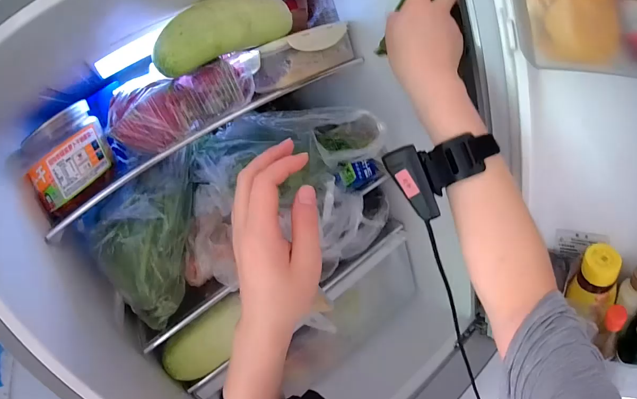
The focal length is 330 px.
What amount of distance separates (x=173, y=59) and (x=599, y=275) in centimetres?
50.7

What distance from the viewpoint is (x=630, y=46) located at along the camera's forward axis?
141 millimetres

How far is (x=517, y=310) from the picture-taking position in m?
0.22

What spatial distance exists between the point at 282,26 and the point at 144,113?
0.18 meters

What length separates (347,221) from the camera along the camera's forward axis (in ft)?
1.34

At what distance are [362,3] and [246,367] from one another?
46.2 centimetres

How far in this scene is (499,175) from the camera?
0.775 ft

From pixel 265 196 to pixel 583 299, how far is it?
0.39 meters

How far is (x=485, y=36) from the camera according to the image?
25.9 cm

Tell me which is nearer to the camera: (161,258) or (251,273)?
(251,273)

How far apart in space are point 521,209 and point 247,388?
0.26m

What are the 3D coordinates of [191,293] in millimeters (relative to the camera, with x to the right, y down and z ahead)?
(-170, 120, 397)

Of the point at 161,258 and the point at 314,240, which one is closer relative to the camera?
the point at 314,240

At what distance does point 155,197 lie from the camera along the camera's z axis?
347 mm

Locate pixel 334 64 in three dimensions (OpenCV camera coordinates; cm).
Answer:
(1.7, -17.1, 38.9)

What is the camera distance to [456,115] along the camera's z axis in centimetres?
24.7

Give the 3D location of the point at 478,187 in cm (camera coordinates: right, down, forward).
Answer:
(12.9, -1.1, 24.3)

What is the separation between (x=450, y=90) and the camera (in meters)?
0.25

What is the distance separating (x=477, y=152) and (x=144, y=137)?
306 mm

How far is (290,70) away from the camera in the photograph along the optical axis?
34.8cm
